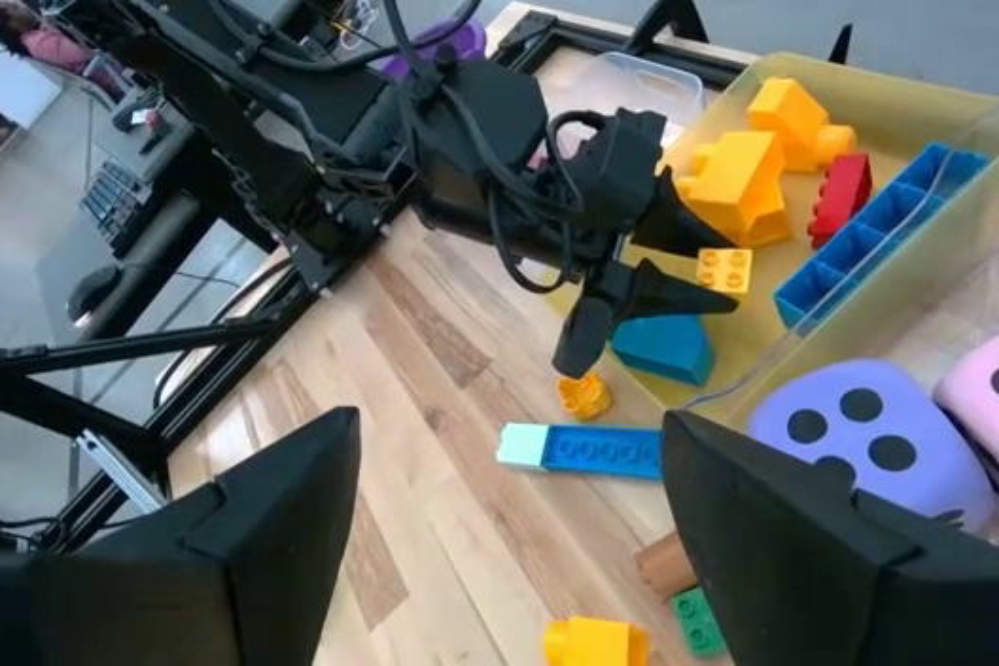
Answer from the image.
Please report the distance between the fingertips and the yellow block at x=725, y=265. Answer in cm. 32.3 cm
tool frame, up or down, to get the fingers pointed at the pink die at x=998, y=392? down
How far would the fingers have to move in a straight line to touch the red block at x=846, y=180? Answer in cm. 40.0 cm
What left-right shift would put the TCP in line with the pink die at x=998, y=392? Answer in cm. right by 22.1 cm
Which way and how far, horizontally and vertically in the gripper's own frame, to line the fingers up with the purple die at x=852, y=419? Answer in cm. right by 17.6 cm, down by 8.5 cm
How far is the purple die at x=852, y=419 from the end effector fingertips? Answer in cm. 25.1 cm
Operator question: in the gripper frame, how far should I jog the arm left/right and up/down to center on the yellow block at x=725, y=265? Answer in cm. right by 15.9 cm, down by 4.2 cm
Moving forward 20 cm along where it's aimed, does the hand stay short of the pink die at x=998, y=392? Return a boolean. false
